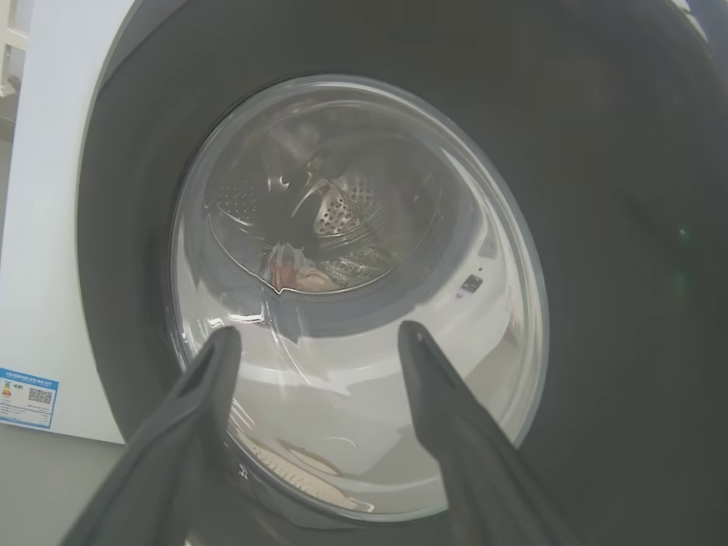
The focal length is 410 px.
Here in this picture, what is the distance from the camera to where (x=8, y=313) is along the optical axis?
1.280 feet

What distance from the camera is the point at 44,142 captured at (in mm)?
310

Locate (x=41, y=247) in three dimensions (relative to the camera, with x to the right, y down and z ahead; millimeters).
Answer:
(-307, -23, 358)

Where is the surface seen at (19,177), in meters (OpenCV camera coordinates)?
(-0.300, -0.083, 0.322)

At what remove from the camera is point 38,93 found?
289 mm

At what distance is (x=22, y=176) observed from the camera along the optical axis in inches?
12.66

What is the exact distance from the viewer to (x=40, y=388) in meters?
0.457

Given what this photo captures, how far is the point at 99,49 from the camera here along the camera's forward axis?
27.9cm

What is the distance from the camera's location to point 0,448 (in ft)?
1.543

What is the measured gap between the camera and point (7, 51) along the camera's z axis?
0.823 meters

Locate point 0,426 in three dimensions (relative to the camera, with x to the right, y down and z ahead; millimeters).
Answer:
(-478, 204, 489)

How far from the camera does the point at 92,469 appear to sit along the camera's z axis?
1.687 ft
